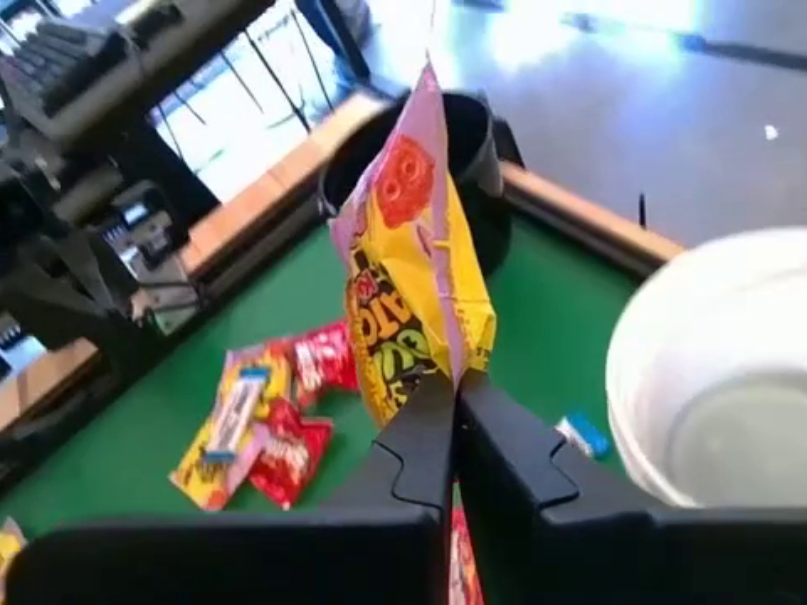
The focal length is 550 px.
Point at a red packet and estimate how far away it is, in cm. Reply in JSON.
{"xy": [286, 464], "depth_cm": 42.5}
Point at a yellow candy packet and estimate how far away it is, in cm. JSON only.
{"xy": [417, 299], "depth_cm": 10.7}
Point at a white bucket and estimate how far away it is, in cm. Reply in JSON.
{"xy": [772, 355], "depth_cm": 31.2}
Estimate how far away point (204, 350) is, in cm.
57.0
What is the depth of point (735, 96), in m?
1.637
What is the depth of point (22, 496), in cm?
54.9
